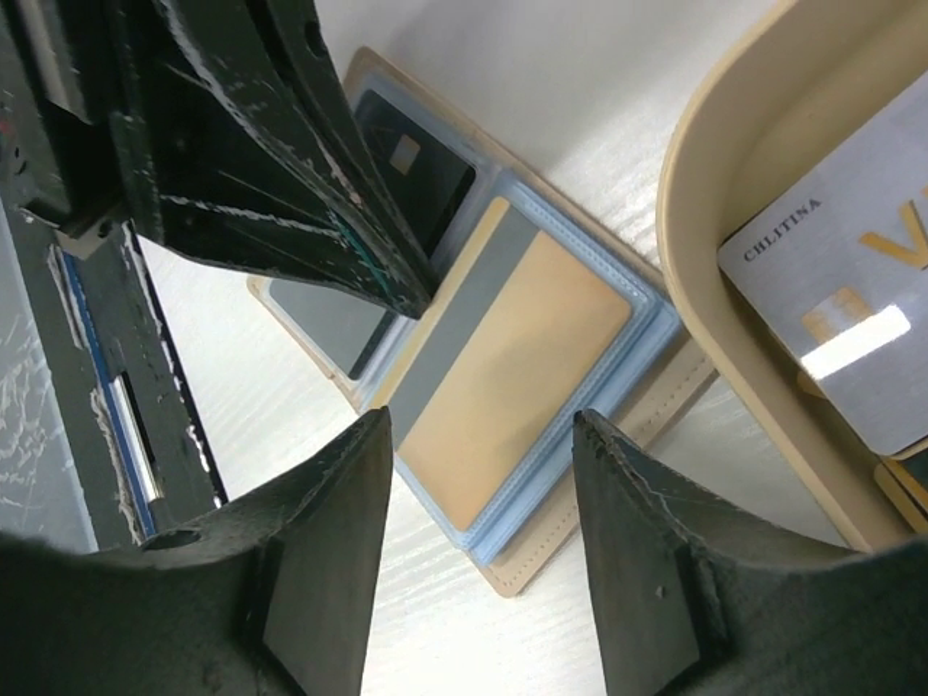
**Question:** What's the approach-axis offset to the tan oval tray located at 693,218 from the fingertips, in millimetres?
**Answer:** Estimated 19 millimetres.

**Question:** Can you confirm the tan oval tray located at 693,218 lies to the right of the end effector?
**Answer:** yes

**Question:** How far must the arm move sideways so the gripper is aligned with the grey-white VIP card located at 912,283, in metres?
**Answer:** About 0.080 metres right.

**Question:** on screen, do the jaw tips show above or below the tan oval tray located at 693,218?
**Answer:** In the image, the jaw tips are below the tan oval tray located at 693,218.

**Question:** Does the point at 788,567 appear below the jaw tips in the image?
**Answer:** Yes.

